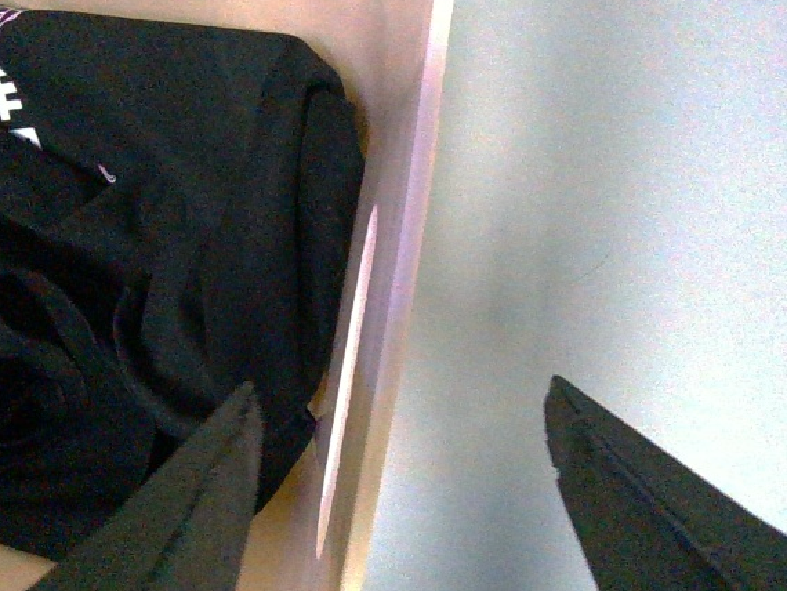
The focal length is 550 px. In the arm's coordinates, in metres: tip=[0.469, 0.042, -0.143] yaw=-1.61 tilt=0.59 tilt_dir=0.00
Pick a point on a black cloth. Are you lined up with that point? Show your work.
Black cloth: pixel (111, 238)
Where the gripper would land: (388, 393)
Gap right in the image ≈ -0.111 m
Gap up in the image ≈ 0.043 m
Image right, in the arm's axes = (cos(yaw), sin(yaw)) = (cos(-1.61), sin(-1.61)) = (-0.039, -0.999)
Image up, in the arm's axes = (-sin(yaw), cos(yaw)) = (0.999, -0.039)
Move = gap right × image right + gap up × image up = -0.111 × (-0.039, -0.999) + 0.043 × (0.999, -0.039) = (0.047, 0.109) m
Goal = tip + move = (0.469, 0.042) + (0.047, 0.109) = (0.516, 0.151) m
Length of the move = √(0.047² + 0.109²) = 0.119 m
Lined up (within 0.02 m)? 0.119 ≥ 0.02, so no
